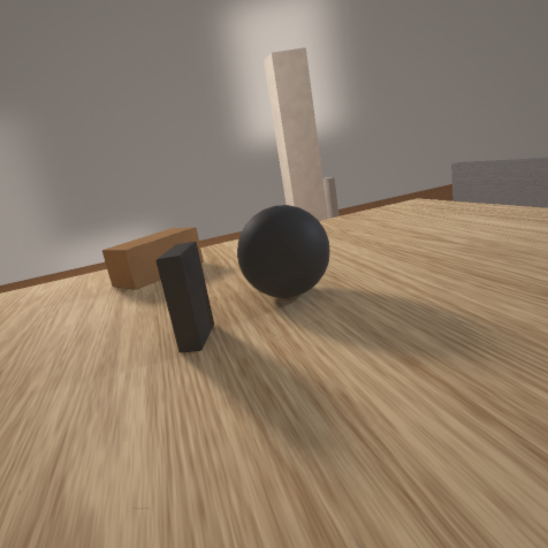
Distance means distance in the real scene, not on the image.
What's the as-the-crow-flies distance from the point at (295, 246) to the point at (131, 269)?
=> approximately 0.195 meters
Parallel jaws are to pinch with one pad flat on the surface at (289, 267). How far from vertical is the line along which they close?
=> approximately 84°
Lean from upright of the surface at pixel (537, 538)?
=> approximately 90°
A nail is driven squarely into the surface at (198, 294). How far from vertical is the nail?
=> approximately 90°
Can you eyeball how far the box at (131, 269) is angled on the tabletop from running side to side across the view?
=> approximately 53°
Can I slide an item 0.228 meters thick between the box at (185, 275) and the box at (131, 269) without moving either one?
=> no
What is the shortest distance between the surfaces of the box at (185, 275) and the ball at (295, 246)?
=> approximately 0.031 meters
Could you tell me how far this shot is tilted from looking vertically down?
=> approximately 74°
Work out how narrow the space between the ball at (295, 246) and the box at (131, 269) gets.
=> approximately 0.135 meters
